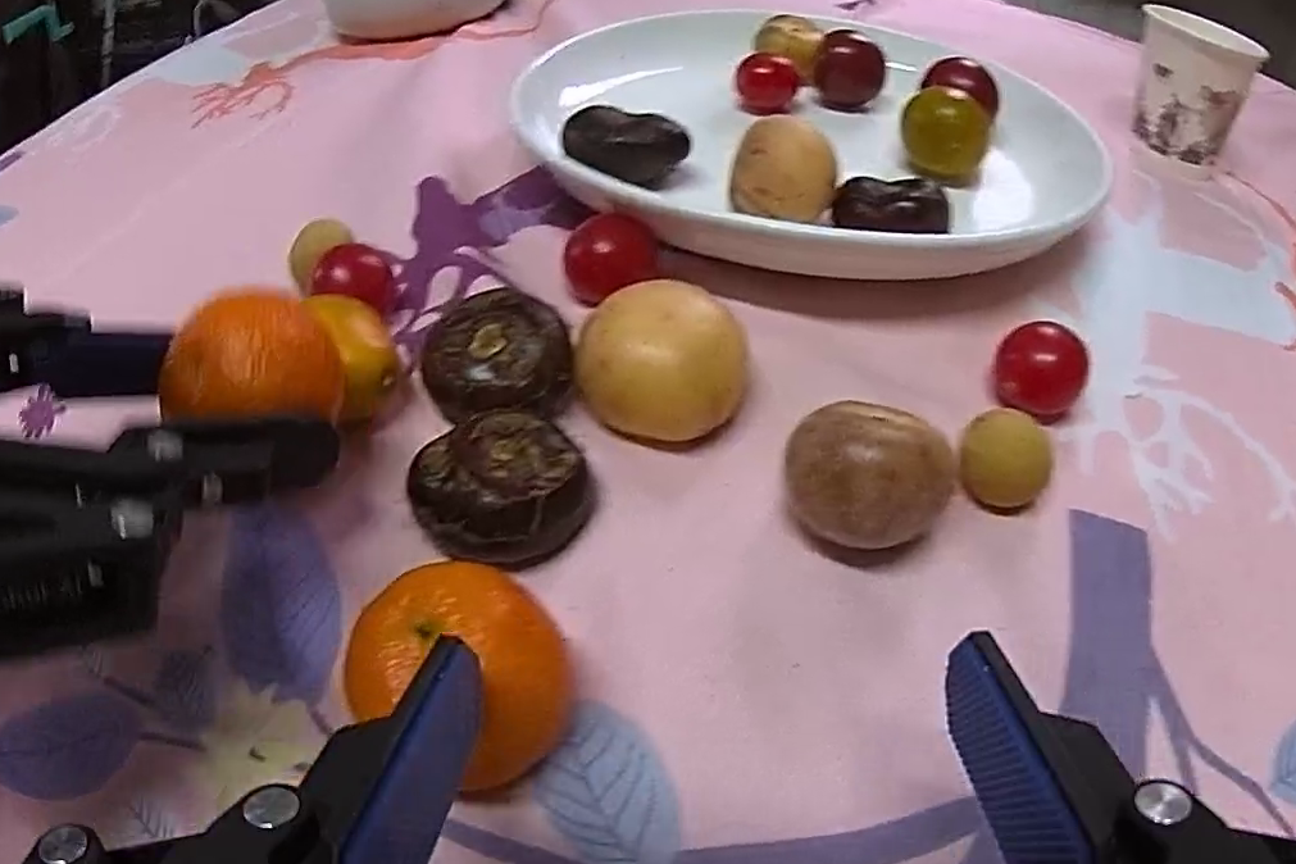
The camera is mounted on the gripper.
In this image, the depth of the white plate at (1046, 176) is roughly 0.313 m.
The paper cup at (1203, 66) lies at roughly 0.308 m from the camera.
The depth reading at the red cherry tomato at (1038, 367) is 0.216 m.
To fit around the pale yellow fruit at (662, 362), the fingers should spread 0.045 m.
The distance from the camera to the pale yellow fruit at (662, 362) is 0.197 m.
